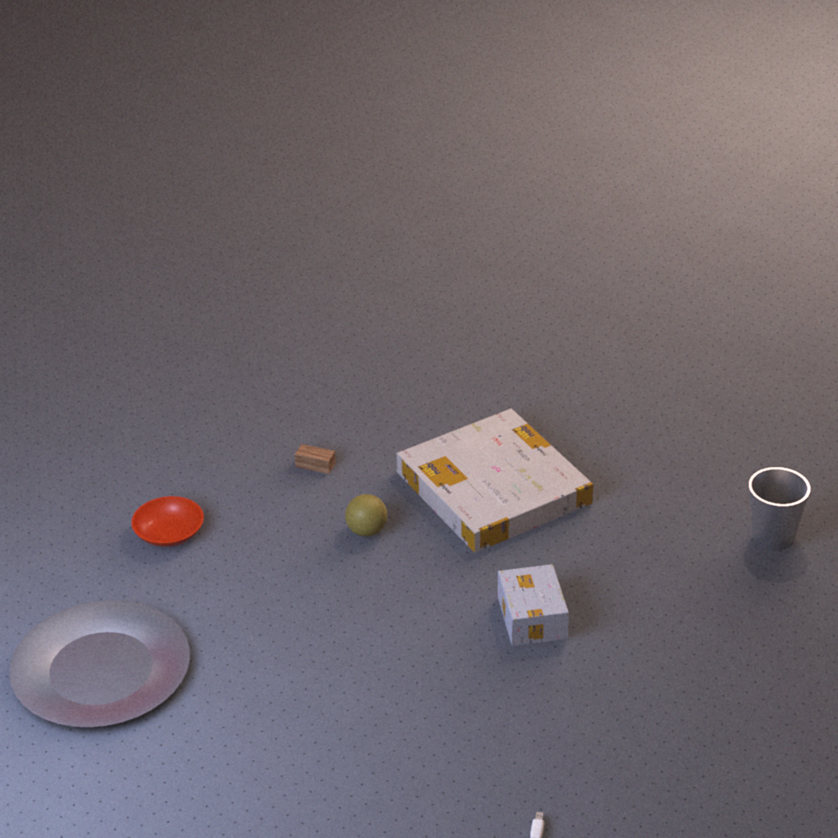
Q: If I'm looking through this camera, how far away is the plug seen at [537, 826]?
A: 228 cm
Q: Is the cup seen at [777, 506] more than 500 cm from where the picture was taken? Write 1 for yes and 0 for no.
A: 0
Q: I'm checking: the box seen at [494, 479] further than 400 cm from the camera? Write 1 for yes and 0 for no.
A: 0
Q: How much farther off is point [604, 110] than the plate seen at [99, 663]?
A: 114 cm
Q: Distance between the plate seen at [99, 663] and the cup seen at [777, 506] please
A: 91 cm
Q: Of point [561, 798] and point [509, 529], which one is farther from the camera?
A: Point [509, 529]
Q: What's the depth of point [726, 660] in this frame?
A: 250 cm
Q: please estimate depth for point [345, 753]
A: 239 cm
